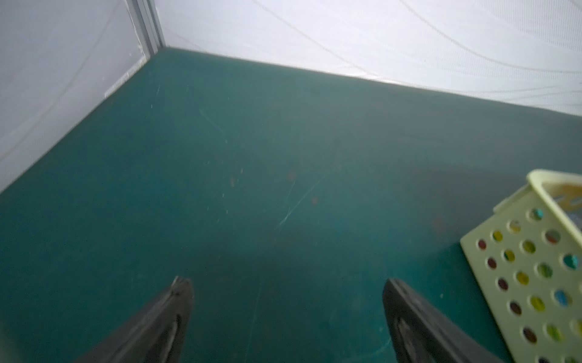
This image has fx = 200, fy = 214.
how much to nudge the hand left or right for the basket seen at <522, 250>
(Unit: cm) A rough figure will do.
right: 16
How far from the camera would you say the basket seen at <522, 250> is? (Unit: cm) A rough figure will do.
14
